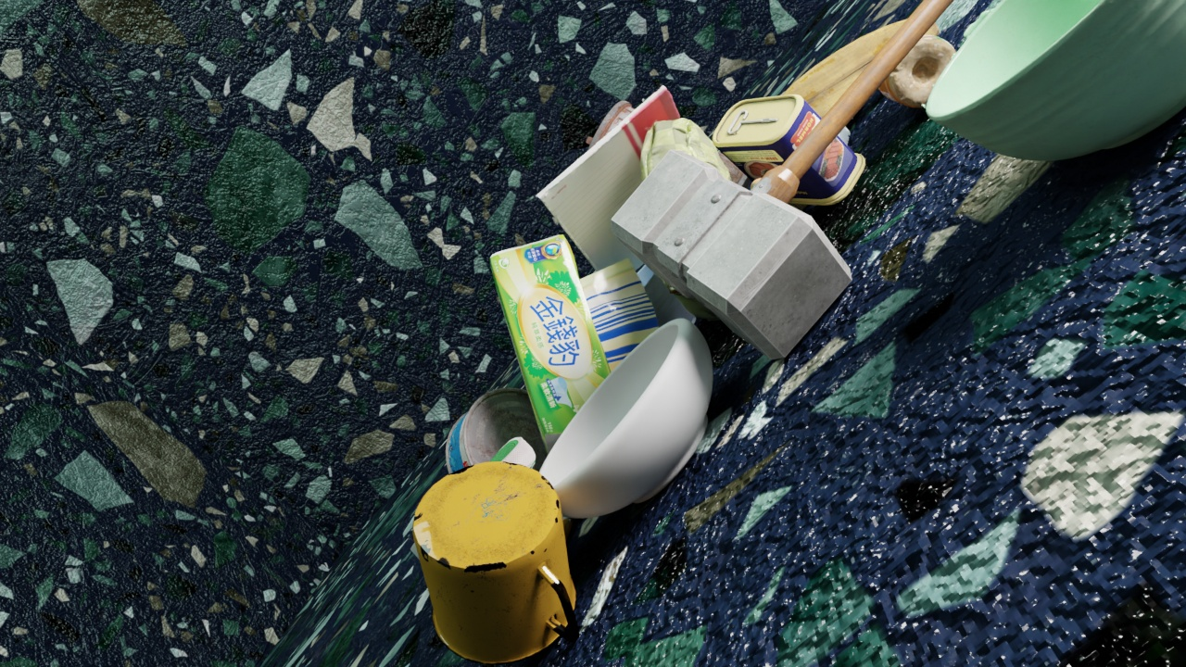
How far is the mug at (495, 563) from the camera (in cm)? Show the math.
Opposite edges: (495, 462), (495, 663)
Real span ~ 13.4 cm
Span in the image = 663 - 462 = 201 px
Focal length ~ 850 px
Distance from the camera = focal length * real span / span in the image = 850 * 13.4 / 201 = 56.7 cm
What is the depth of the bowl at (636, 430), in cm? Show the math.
Opposite edges: (709, 348), (562, 511)
Real span ~ 16.5 cm
Span in the image = sqrt((709 - 562)**2 + (511 - 348)**2) = 219 px
Distance from the camera = focal length * real span / span in the image = 850 * 16.5 / 219 = 64.0 cm
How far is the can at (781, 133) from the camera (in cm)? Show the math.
Opposite edges: (737, 103), (843, 198)
Real span ~ 13.3 cm
Span in the image = sqrt((843 - 737)**2 + (198 - 103)**2) = 142 px
Distance from the camera = focal length * real span / span in the image = 850 * 13.3 / 142 = 79.6 cm
